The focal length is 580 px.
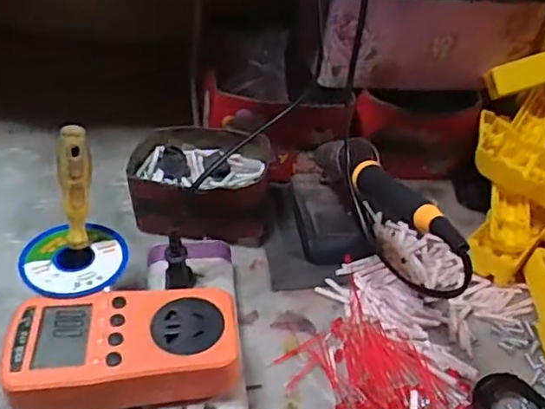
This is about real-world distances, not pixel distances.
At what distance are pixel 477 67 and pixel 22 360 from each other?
1.489ft

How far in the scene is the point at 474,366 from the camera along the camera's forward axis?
0.407 metres

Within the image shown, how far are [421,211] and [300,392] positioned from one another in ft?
0.474

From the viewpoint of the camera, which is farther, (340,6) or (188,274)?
(340,6)

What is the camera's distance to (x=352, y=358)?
0.407 meters

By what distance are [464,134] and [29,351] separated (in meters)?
0.440

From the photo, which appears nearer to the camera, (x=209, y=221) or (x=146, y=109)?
(x=209, y=221)

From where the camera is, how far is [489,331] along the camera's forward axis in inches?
17.31

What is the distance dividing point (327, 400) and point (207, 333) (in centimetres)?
10.1

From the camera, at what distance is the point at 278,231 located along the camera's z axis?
1.654 ft

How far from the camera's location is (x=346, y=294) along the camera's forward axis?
1.476 feet

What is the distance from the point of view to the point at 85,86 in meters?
0.692

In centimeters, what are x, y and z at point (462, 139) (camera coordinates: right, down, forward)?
(18.8, -6.4, 57.6)

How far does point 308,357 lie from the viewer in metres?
0.406

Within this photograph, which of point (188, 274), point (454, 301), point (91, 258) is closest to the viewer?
point (91, 258)

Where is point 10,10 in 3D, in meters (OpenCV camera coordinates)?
(-0.292, -0.216, 0.653)

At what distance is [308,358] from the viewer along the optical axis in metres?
0.405

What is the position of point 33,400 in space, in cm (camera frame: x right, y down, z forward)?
(-12.7, 10.5, 31.0)

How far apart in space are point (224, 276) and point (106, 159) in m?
0.208

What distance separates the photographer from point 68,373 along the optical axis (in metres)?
0.311

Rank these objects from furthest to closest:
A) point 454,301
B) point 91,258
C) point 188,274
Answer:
point 454,301 → point 188,274 → point 91,258

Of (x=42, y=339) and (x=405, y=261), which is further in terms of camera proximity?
(x=405, y=261)

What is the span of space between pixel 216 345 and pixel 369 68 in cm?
31.5
